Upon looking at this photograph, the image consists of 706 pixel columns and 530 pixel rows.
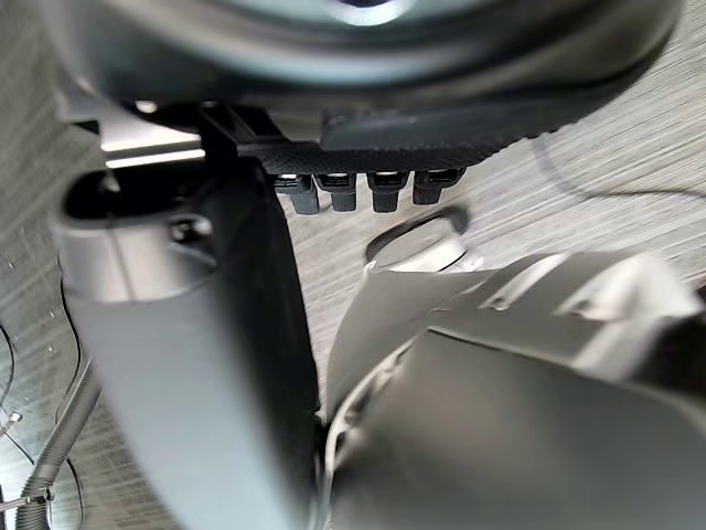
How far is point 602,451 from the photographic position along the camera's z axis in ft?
0.213

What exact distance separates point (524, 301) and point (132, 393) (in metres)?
0.082

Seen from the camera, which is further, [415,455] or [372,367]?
[372,367]

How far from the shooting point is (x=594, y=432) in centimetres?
6.8

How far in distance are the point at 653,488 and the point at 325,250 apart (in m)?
0.687

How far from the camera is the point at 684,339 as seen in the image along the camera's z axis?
7.0 cm

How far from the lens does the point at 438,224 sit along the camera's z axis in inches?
24.38

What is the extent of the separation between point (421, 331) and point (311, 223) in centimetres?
65.6

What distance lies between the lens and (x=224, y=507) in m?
0.065

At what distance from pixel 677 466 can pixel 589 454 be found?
0.047 ft

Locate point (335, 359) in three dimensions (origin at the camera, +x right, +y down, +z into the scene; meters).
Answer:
(-0.007, 0.027, 0.104)

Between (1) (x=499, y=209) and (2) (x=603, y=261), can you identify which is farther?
(1) (x=499, y=209)

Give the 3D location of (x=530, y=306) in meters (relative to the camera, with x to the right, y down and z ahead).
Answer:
(0.041, 0.008, 0.081)

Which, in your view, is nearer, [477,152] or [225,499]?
[225,499]

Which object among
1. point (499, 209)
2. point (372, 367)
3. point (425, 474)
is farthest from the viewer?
point (499, 209)

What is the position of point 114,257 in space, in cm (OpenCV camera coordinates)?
(-3.1, -0.2, 4.3)

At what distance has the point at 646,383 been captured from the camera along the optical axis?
6.8 centimetres

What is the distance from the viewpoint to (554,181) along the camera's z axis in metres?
0.582

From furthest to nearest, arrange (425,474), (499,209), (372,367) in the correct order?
(499,209) > (372,367) > (425,474)

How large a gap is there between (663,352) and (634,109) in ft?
2.161

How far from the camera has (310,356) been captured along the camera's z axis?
3.09 inches

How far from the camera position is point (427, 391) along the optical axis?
2.80 inches
